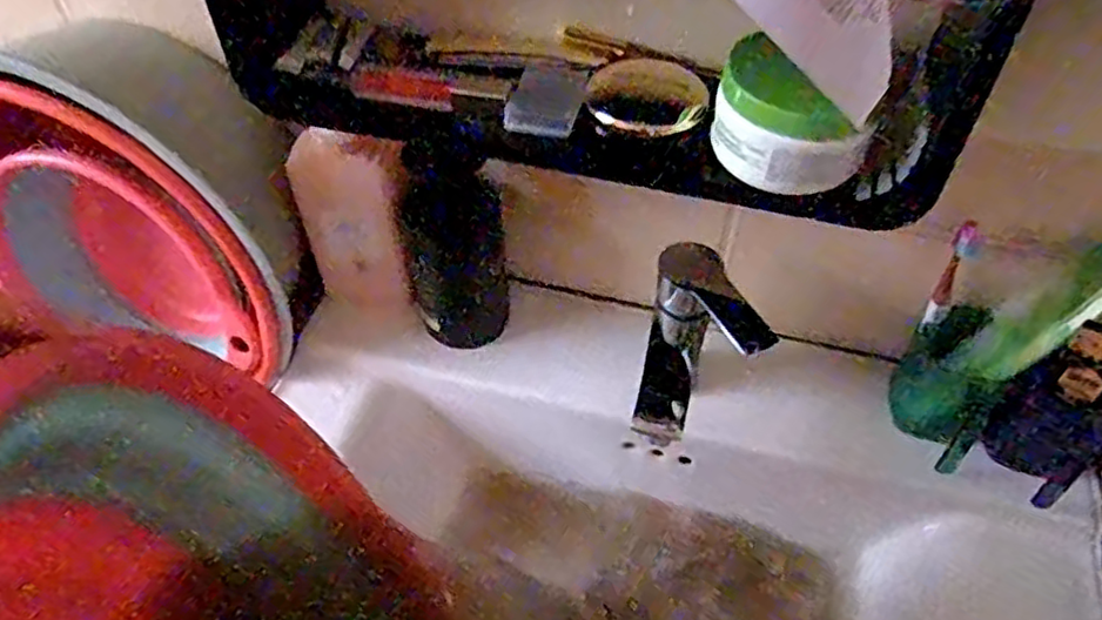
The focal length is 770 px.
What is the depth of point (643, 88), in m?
0.490
